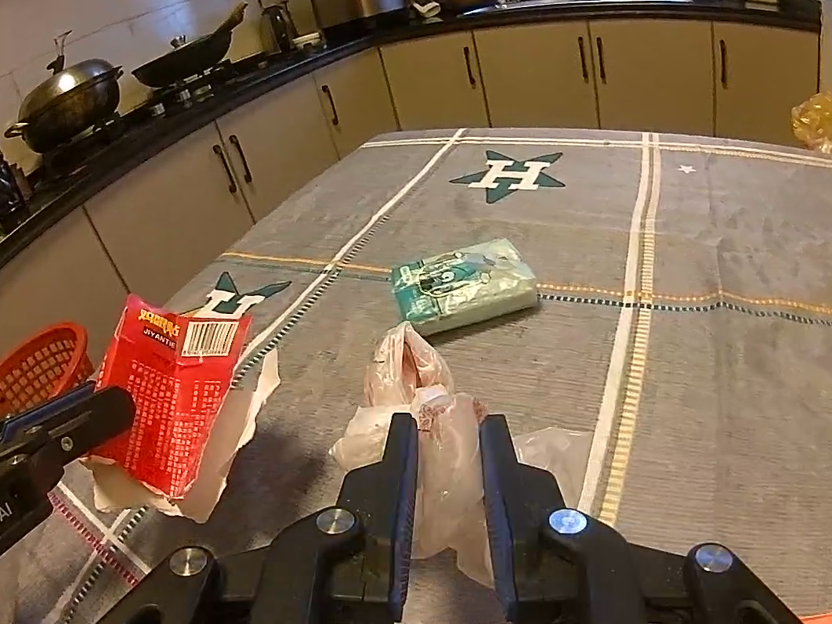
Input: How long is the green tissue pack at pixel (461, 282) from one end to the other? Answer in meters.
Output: 0.076 m
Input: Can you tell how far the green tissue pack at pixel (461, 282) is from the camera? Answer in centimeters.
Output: 26.1 cm
